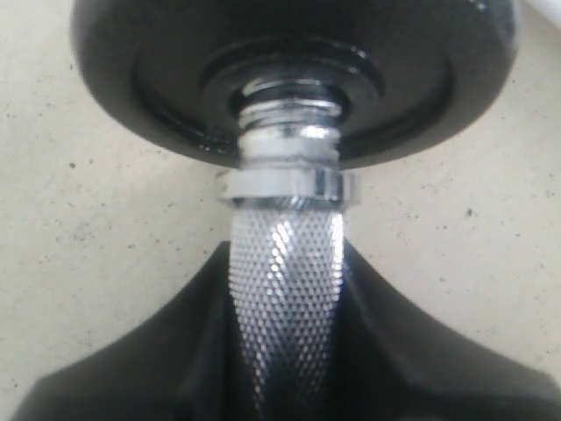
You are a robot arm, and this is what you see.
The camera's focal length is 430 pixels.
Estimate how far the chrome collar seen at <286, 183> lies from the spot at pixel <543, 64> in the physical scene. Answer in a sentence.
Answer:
The real-world distance between the spot at pixel <543, 64> and the chrome collar seen at <286, 183> is approximately 11.3 centimeters.
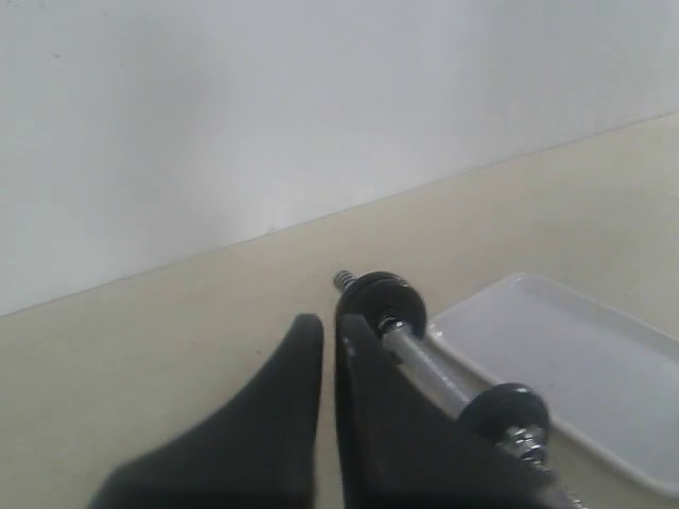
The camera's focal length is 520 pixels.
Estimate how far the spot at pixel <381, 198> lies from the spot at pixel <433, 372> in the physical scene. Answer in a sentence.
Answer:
The real-world distance between the spot at pixel <433, 372> and the spot at pixel <381, 198> is approximately 42.7 centimeters.
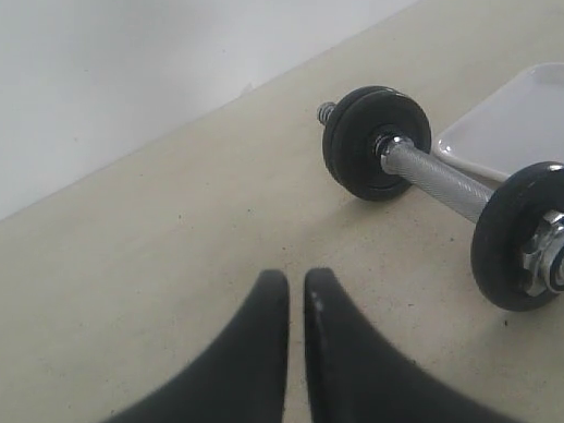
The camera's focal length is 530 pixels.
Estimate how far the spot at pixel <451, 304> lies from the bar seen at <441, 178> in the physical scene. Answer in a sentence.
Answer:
The real-world distance between the bar seen at <441, 178> and the spot at pixel <451, 304> is approximately 8.0 centimeters.
